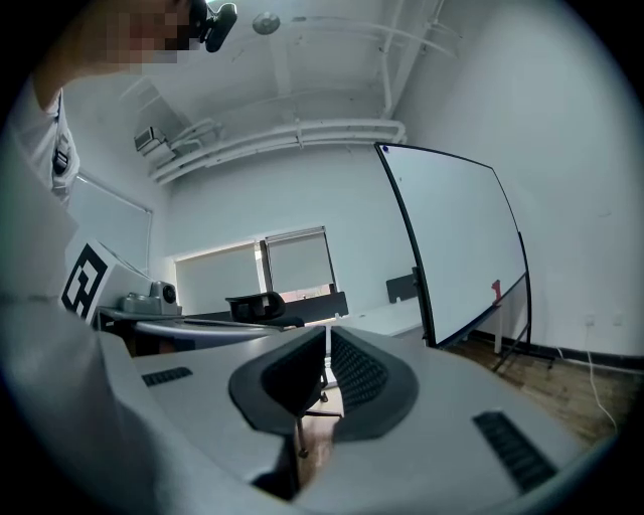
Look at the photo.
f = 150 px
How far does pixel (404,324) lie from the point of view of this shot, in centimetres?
Roughly 88.3 cm.
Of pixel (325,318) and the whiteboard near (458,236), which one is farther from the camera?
The farther one is pixel (325,318).
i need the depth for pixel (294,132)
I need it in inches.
That's 57.3 in.
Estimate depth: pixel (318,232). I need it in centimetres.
Roughly 177.4 cm.
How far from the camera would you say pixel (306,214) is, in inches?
About 65.2 in.
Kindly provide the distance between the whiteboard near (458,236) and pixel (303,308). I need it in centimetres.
129.9 cm or so.
